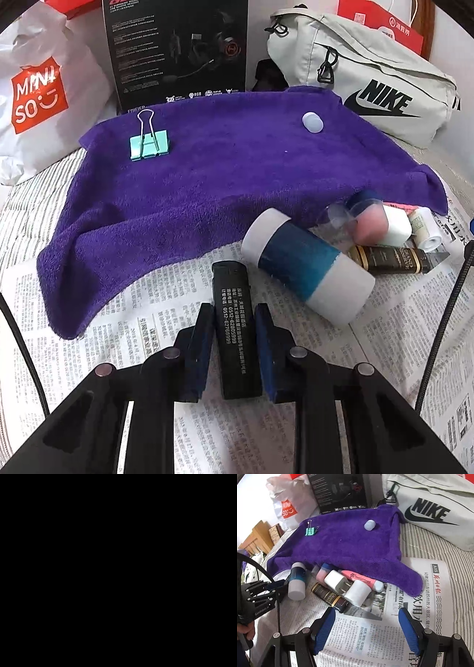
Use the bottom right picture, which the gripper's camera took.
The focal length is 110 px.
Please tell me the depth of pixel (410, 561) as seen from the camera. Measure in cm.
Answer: 18.6 cm
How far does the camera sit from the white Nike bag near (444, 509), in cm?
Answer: 15.1 cm
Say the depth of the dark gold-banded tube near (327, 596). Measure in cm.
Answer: 17.5 cm
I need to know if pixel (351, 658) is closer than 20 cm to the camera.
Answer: yes
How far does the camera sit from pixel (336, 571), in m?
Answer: 0.185 m
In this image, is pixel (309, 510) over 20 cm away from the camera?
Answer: yes
